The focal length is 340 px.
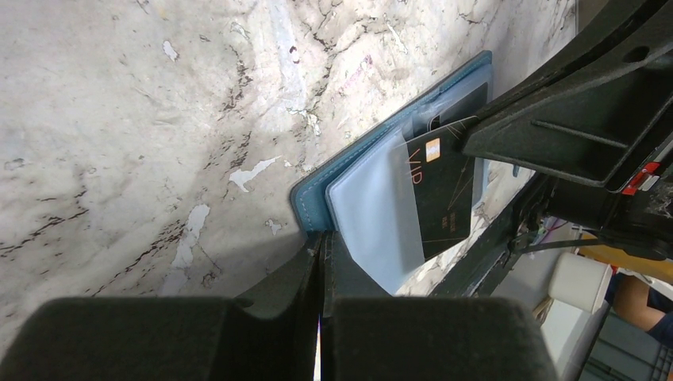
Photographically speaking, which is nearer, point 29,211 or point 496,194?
point 29,211

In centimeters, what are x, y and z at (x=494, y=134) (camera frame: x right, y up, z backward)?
(7.7, 3.0, -17.2)

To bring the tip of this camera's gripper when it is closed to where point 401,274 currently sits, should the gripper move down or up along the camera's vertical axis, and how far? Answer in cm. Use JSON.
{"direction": "down", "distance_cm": 2.8}

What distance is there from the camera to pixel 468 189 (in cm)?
20.5

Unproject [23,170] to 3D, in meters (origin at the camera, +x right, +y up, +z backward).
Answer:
(-0.071, 0.006, -0.076)

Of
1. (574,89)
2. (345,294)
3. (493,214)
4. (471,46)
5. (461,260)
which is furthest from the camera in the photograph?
(493,214)

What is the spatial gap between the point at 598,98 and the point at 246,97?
16.4cm

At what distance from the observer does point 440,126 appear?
179 millimetres

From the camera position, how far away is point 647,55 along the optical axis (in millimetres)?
144

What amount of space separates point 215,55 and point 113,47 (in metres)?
0.025

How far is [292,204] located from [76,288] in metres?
0.072

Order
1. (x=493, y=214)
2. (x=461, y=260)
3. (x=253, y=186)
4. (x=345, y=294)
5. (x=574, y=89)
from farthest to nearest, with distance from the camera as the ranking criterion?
(x=493, y=214)
(x=461, y=260)
(x=574, y=89)
(x=253, y=186)
(x=345, y=294)

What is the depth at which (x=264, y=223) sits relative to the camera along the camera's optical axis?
0.131 metres

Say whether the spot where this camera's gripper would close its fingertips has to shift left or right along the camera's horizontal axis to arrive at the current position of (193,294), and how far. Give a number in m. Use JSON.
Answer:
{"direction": "left", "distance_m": 0.043}

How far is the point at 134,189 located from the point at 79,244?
1.9 cm

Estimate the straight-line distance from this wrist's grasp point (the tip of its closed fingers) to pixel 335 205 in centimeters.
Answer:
1.8

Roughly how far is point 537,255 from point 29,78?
601mm

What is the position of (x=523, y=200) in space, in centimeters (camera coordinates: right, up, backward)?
(19.5, -0.6, -36.4)

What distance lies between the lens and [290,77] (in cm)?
11.7

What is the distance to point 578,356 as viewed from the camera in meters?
2.114

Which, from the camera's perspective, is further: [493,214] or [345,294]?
[493,214]

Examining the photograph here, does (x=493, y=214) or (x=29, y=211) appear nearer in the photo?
(x=29, y=211)

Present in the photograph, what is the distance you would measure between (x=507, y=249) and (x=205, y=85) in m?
0.384

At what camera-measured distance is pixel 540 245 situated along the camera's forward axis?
1.332 ft

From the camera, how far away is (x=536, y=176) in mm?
383

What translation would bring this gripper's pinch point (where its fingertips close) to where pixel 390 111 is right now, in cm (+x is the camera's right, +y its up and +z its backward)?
(3.1, 5.8, -1.3)

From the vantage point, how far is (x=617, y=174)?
176 mm
